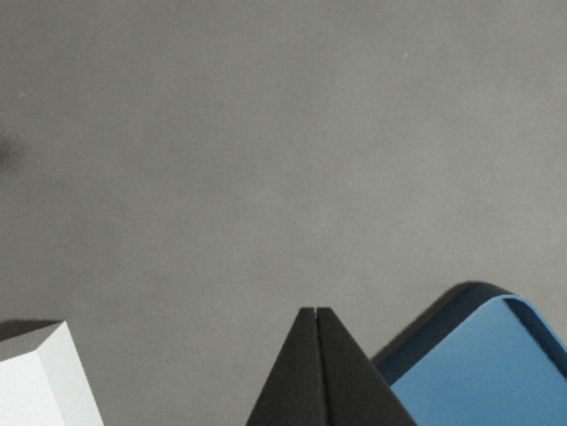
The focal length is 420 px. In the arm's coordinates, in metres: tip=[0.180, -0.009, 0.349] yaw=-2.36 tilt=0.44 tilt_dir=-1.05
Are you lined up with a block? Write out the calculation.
Block: pixel (40, 418)
Spot straight below the gripper: (253, 209)
Gap right in the image ≈ -0.156 m
Gap up in the image ≈ -0.141 m
Image right, in the arm's axes = (cos(yaw), sin(yaw)) = (cos(-2.36), sin(-2.36)) = (-0.710, -0.704)
Image up, in the arm's axes = (-sin(yaw), cos(yaw)) = (0.704, -0.710)
Move = gap right × image right + gap up × image up = -0.156 × (-0.710, -0.704) + (-0.141) × (0.704, -0.710) = (0.011, 0.210) m
Target = tip + move = (0.180, -0.009) + (0.011, 0.210) = (0.191, 0.201) m
Length of the move = √(0.011² + 0.210²) = 0.210 m
Lined up (within 0.02 m)? 0.210 ≥ 0.02, so no
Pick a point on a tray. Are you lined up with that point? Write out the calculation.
Tray: pixel (505, 400)
Spot straight below the gripper: (253, 209)
Gap right in the image ≈ 0.240 m
Gap up in the image ≈ -0.186 m
Image right, in the arm's axes = (cos(yaw), sin(yaw)) = (cos(-2.36), sin(-2.36)) = (-0.710, -0.704)
Image up, in the arm's axes = (-sin(yaw), cos(yaw)) = (0.704, -0.710)
Move = gap right × image right + gap up × image up = 0.240 × (-0.710, -0.704) + (-0.186) × (0.704, -0.710) = (-0.301, -0.037) m
Target = tip + move = (0.180, -0.009) + (-0.301, -0.037) = (-0.121, -0.046) m
Length of the move = √((-0.301)² + (-0.037)²) = 0.303 m
Lined up (within 0.02 m)? 0.303 ≥ 0.02, so no
